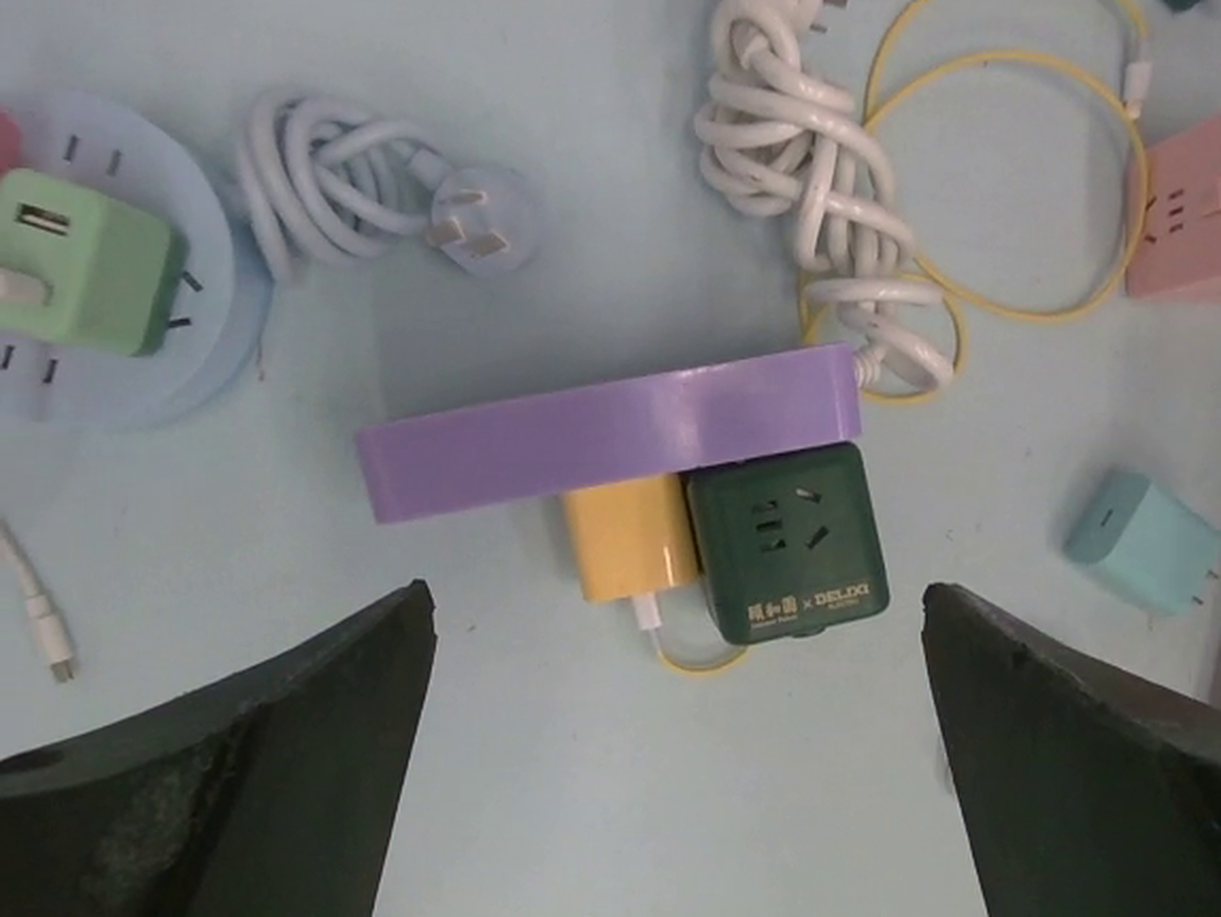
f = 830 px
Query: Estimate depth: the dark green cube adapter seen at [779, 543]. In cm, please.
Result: 26.4 cm
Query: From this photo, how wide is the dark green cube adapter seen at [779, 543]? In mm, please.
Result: 58 mm
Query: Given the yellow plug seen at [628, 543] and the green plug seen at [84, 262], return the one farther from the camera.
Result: The yellow plug
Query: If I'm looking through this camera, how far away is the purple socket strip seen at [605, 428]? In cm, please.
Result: 25.6 cm
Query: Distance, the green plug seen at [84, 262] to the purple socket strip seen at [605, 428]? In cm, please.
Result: 14.0 cm
